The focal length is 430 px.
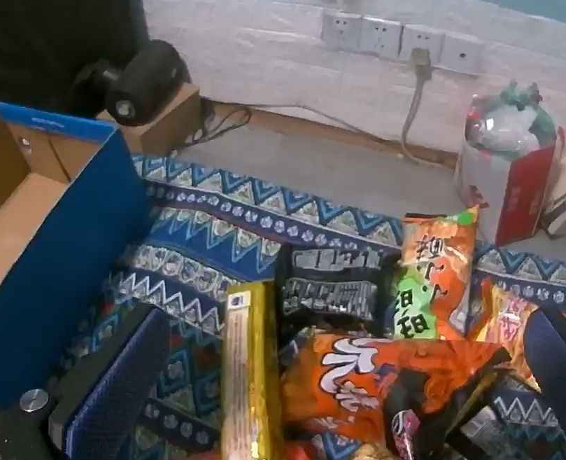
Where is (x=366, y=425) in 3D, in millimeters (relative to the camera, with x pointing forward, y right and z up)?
(262, 51, -130)

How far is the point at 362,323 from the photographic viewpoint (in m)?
0.327

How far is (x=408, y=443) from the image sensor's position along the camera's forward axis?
0.650 ft

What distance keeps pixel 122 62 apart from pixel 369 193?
70.8cm

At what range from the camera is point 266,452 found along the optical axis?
23.5 cm

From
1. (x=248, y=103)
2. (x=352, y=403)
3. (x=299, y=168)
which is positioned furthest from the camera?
(x=248, y=103)

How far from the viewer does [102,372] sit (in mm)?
82

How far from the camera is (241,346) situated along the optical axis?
30.0cm

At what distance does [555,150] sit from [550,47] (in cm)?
20.9

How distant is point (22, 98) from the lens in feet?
2.564

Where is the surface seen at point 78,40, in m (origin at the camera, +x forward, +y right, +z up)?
(0.854, -0.490, 0.417)

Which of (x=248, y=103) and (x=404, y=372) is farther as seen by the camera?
(x=248, y=103)

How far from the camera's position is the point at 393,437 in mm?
208

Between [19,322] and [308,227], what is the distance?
27.5 cm

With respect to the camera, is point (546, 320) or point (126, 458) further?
point (126, 458)

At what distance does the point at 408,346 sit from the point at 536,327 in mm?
166

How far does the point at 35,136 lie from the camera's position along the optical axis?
1.451 ft

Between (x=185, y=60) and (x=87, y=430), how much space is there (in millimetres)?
1130

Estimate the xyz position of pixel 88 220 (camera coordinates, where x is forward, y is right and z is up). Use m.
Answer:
(0.356, -0.173, 0.005)

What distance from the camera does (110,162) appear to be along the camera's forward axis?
36.6 cm

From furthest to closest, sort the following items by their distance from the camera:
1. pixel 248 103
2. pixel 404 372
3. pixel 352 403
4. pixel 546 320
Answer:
pixel 248 103 > pixel 352 403 > pixel 404 372 > pixel 546 320

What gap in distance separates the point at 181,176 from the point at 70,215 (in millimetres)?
154

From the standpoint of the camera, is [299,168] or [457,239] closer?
[457,239]
